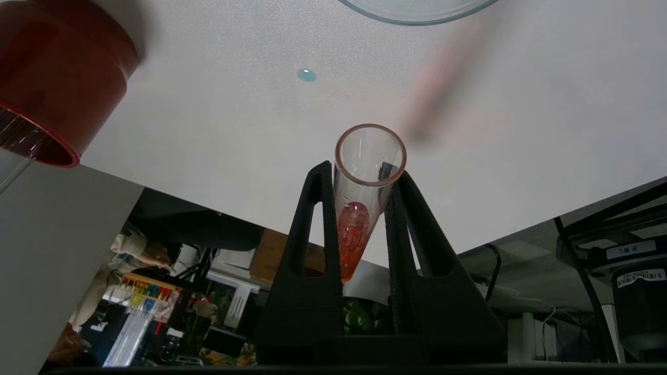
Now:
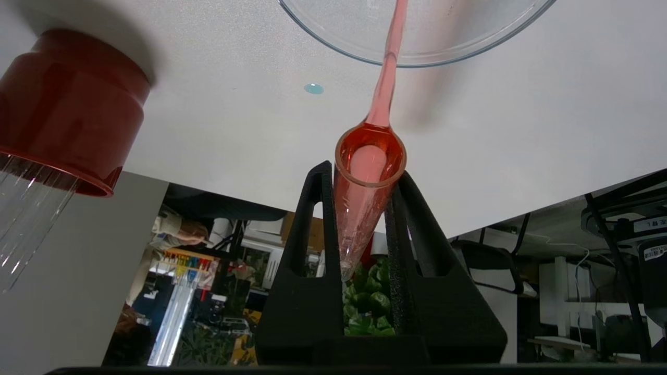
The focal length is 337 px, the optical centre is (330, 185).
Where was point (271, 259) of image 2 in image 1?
[237, 295]
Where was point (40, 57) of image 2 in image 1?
[28, 6]
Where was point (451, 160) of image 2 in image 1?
[436, 168]
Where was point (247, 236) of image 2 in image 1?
[214, 268]
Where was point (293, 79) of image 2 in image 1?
[287, 63]
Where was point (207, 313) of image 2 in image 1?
[159, 350]
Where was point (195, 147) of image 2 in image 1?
[175, 141]
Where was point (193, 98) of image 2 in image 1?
[181, 80]
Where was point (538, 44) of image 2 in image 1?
[528, 35]
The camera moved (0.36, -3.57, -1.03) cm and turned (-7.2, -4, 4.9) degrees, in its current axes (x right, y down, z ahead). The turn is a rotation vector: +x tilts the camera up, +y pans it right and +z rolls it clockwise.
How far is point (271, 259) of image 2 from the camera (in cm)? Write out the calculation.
Match in image 1: (237, 295)
Lens distortion: small
With the camera's turn undone = (237, 295) rotated by (7.2, 4, -4.9) degrees = (272, 255)
Parallax in y = 255 - 259 = -4 px, too small to triangulate
Depth by eye ~ 314.3 cm
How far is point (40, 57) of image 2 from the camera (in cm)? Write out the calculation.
Match in image 1: (28, 6)
Lens distortion: small
With the camera's turn undone = (28, 6) rotated by (7.2, 4, -4.9) degrees = (33, -12)
Parallax in y = -12 - 57 = -69 px
Pixels from centre = -12 - 185 = -197 px
Depth = (focal length * move down - pixels from centre * move ahead) / parallax = (337 * (-3.57) - (-197) * (-1.03)) / (-69) = (-1203.09 - 202.91) / (-69) = -1406 / (-69) = 20.4 cm
